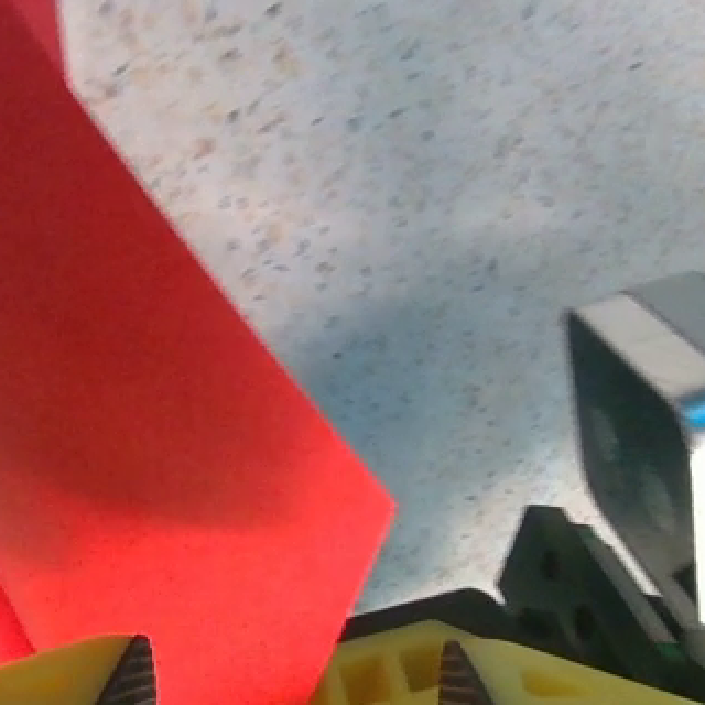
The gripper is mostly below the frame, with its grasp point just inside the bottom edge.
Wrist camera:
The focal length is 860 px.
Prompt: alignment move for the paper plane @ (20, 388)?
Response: 3.5 cm left, then 2.1 cm up

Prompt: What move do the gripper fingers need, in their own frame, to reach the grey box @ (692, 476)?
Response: 5.2 cm right, then 0.9 cm up, then 2.7 cm forward

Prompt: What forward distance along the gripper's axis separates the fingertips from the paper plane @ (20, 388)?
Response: 2.8 cm

